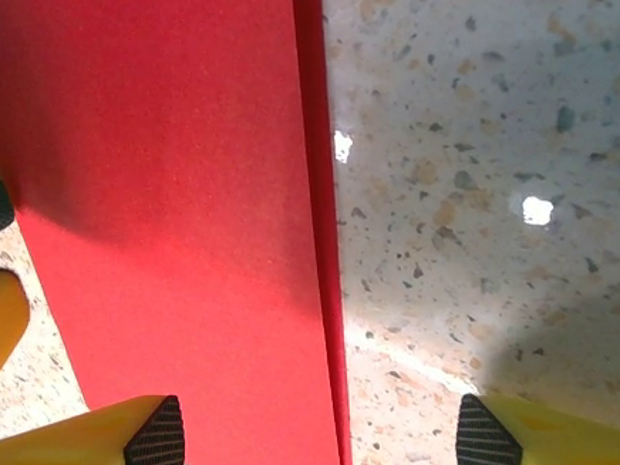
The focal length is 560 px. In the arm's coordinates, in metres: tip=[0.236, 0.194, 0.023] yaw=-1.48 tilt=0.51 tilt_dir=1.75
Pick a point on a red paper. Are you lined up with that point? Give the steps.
Red paper: pixel (118, 7)
Going straight down, the gripper lands at: (364, 358)
Error right in the image ≈ -0.049 m
Error up in the image ≈ 0.062 m
Image right, in the arm's axes = (cos(yaw), sin(yaw)) = (cos(-1.48), sin(-1.48)) = (0.091, -0.996)
Image up, in the arm's axes = (-sin(yaw), cos(yaw)) = (0.996, 0.091)
Move = error right × image right + error up × image up = -0.049 × (0.091, -0.996) + 0.062 × (0.996, 0.091) = (0.057, 0.054) m
Target = tip + move = (0.236, 0.194) + (0.057, 0.054) = (0.293, 0.248) m
Distance to move = √(0.057² + 0.054²) = 0.079 m
Lined up (within 0.02 m)? 0.079 ≥ 0.02, so no
